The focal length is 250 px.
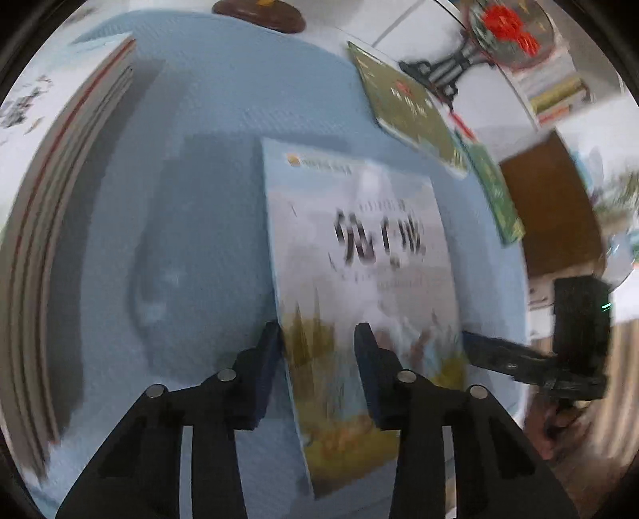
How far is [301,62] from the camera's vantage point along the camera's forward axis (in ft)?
0.604

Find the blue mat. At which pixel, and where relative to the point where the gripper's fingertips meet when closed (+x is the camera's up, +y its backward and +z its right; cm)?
[208,168], offset (8.9, 1.1, -6.0)

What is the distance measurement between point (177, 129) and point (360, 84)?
21.5 cm

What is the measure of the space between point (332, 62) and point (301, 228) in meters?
0.229

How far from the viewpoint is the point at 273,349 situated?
100 millimetres

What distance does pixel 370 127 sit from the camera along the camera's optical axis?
7.95 inches

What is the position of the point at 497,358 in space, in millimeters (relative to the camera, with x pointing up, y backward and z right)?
(-74, -146, 144)

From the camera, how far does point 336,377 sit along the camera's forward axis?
13.0cm

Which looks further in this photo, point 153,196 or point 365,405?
point 365,405

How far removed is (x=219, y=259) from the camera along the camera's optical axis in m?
0.113

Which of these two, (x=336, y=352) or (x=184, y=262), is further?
(x=336, y=352)

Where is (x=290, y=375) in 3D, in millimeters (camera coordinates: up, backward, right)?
(-57, -118, -14)

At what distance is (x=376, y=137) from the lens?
7.95 inches

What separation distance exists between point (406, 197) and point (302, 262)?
122mm

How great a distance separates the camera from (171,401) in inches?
2.38

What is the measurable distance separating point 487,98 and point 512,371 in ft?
1.928

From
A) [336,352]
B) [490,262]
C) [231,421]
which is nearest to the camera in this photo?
[231,421]

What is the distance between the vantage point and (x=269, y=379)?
0.088 meters

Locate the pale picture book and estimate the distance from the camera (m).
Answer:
[359, 255], 0.157 m
